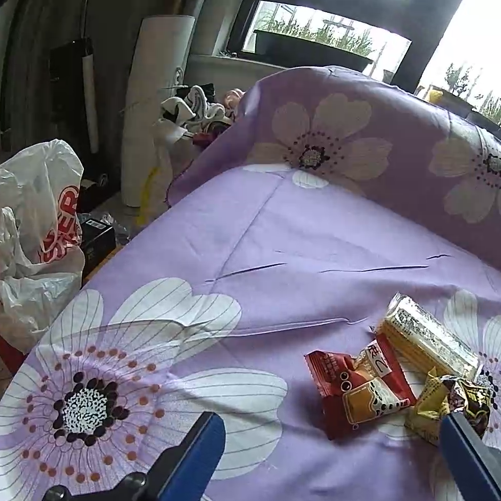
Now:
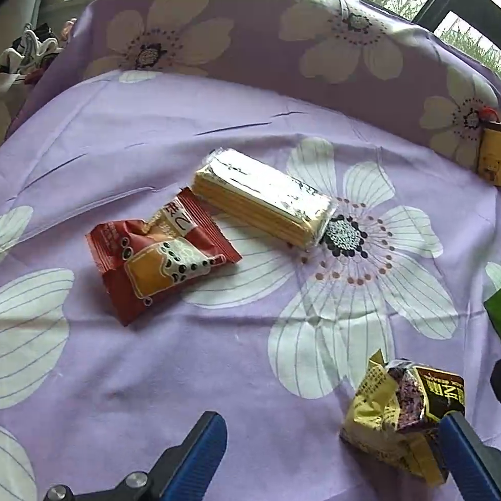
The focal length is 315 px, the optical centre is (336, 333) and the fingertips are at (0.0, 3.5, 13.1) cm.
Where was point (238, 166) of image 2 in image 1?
[416, 318]
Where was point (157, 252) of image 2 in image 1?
[368, 391]
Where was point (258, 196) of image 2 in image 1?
[432, 350]
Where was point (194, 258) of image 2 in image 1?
[390, 399]
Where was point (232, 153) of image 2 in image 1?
[409, 302]
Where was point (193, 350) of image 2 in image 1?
[381, 468]
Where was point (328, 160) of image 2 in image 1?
[473, 313]
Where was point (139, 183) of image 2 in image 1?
[337, 313]
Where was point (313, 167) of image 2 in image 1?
[462, 319]
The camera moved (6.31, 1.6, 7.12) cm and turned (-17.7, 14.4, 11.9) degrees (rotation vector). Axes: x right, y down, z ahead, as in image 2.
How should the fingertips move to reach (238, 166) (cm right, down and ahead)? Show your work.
Same point in image 1: (416, 318)
Lens distortion: too large to triangulate
Depth by eye ≈ 20.6 cm
Right of the camera ≈ -7.4 cm
Down from the camera ≈ -12.7 cm
From the fingertips = (right, down, depth) - fingertips = (-7.4, -12.7, 20.6) - (0.0, 3.5, 13.1) = (-7.4, -16.2, 7.5) cm
Would closing now pinch that exact spot? no
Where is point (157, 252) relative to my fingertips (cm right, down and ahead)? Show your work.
Same point in image 1: (368, 391)
Lens distortion: too large to triangulate
Depth by eye ≈ 14.3 cm
Right of the camera ≈ -9.5 cm
Down from the camera ≈ -4.3 cm
From the fingertips = (right, down, depth) - fingertips = (-9.5, -4.3, 14.3) - (0.0, 3.5, 13.1) = (-9.5, -7.8, 1.2) cm
Would closing now pinch that exact spot? no
